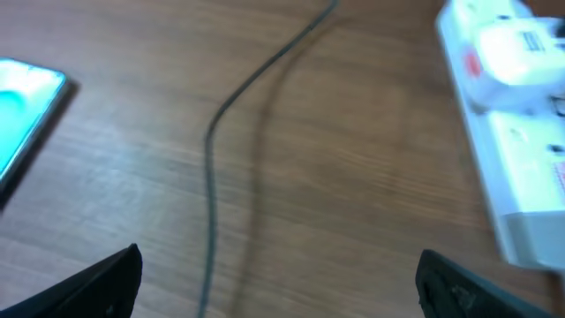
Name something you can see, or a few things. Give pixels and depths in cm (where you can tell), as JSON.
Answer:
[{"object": "adapter", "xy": [516, 48], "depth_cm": 17.1}, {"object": "strip", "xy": [516, 177], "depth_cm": 17.7}, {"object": "cable", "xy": [210, 178]}, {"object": "phone", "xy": [22, 109], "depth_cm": 21.2}]

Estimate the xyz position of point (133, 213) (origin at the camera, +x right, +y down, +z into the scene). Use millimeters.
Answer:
(-99, 37, 193)

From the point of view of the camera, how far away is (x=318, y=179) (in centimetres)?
20.0

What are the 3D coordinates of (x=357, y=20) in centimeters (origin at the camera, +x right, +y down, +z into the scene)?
(6.9, -12.1, 25.1)

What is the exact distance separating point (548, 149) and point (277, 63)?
0.195 m

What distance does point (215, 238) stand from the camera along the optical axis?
18.7 cm

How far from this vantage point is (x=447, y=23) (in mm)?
236

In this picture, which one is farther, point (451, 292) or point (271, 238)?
point (271, 238)

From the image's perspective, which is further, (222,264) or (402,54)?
(402,54)

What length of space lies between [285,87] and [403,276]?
6.17 inches

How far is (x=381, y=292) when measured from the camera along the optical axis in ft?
0.572

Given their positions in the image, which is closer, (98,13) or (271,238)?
(271,238)

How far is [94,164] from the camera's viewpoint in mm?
206

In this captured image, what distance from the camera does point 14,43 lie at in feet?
0.811

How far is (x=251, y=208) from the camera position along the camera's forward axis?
194 mm

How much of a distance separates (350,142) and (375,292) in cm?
10.0

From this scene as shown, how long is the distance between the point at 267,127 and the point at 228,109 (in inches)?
1.37

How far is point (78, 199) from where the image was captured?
0.197 m
